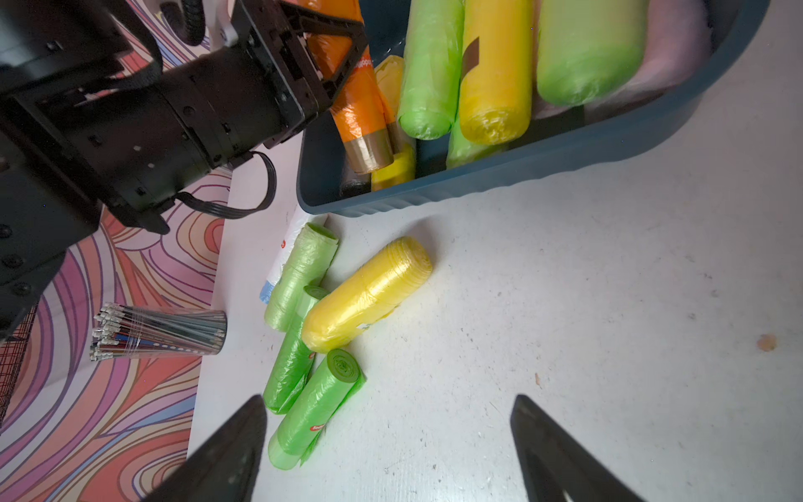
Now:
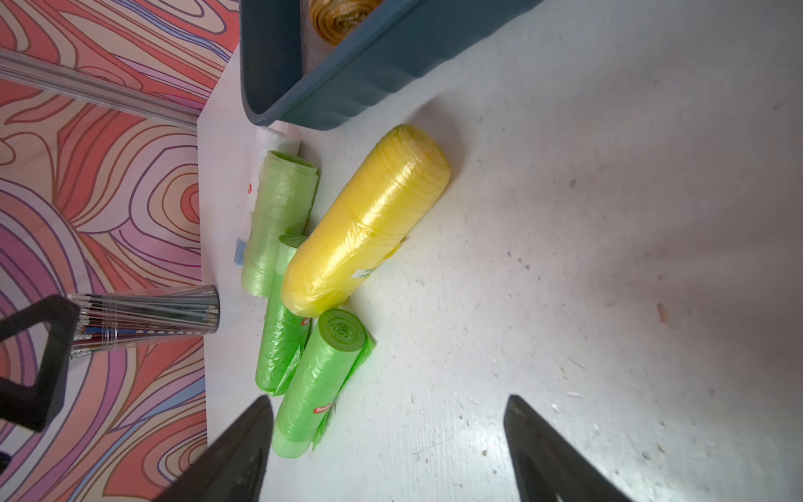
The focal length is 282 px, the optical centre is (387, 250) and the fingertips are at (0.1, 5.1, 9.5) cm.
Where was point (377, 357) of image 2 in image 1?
[365, 390]
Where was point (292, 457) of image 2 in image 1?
[284, 468]
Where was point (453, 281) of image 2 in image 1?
[426, 341]
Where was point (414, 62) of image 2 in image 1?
[415, 200]
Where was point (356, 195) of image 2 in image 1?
[369, 275]
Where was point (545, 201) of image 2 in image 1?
[484, 300]
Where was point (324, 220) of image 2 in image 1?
[343, 285]
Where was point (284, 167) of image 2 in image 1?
[316, 238]
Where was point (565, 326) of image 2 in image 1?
[489, 381]
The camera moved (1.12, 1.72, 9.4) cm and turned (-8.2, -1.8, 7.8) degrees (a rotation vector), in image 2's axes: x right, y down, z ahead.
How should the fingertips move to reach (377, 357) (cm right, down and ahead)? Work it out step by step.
In image 1: (365, 390)
Lens distortion: small
With the camera's turn undone = (365, 390) rotated by (8.2, 1.8, -7.8) degrees = (390, 344)
Shift in x = 390 − 377 = 13 px
Pixels from centre = 390 − 387 = 3 px
Depth = (focal length × move right − pixels from centre × move ahead) ÷ shift = (282 × 1.12 − 3 × 9.4) ÷ 13 = (315.84 − 28.2) ÷ 13 = 287.64 ÷ 13 = 22.1 cm
Right of the camera ≈ -0.8 cm
Down from the camera ≈ 7.8 cm
Offset = (right, down, depth) − fingertips = (-0.8, 7.8, 22.1) − (0.1, 5.1, 9.5) = (-0.9, 2.7, 12.6) cm
Between the fingers? no
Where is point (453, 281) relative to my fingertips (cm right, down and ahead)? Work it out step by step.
In image 1: (426, 341)
Lens distortion: small, but non-square pixels can throw off triangulation
Depth ≈ 18.0 cm
Right of the camera ≈ 4.2 cm
Down from the camera ≈ 1.8 cm
Offset = (right, down, depth) − fingertips = (4.2, 1.8, 18.0) − (0.1, 5.1, 9.5) = (4.1, -3.3, 8.5) cm
Between the fingers? no
